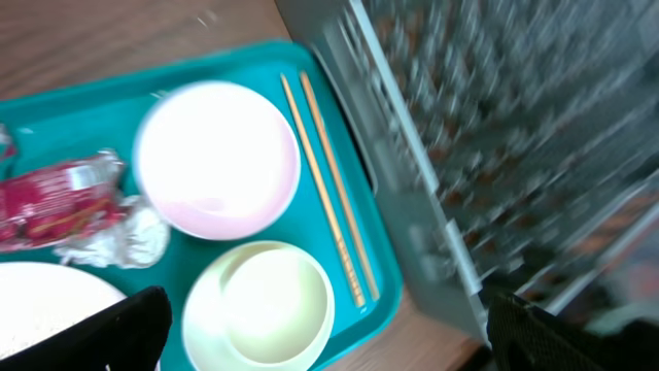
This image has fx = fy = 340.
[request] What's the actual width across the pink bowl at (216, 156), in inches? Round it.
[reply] 5 inches
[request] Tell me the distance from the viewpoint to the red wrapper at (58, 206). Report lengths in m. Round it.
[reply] 0.24 metres
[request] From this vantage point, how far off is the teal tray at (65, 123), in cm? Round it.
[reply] 26 centimetres
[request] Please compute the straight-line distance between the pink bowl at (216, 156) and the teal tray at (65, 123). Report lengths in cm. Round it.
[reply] 12 centimetres
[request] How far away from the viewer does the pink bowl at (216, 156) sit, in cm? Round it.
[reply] 28 centimetres
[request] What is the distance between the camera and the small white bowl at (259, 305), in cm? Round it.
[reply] 27 centimetres
